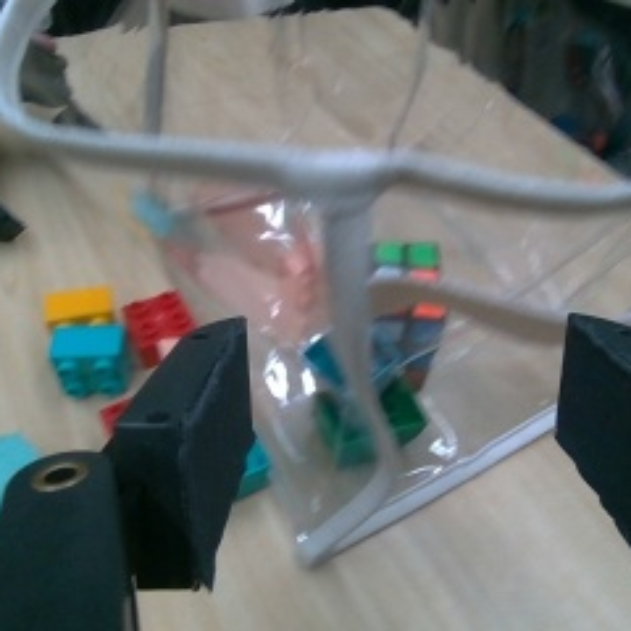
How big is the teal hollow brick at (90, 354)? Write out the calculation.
Physical span ≈ 3.4 cm
Edges: (90, 327), (90, 393)
Apparent span = 393 - 327 = 66 px
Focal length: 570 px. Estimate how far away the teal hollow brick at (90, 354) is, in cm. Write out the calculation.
Distance = focal length * physical span / apparent span = 570 * 3.4 / 66 = 29.4 cm
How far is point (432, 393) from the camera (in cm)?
31.8
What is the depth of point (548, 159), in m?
0.509
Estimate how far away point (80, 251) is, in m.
0.353
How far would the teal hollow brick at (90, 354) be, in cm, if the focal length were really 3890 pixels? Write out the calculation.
Distance = focal length * physical span / apparent span = 3890 * 3.4 / 66 = 200.4 cm
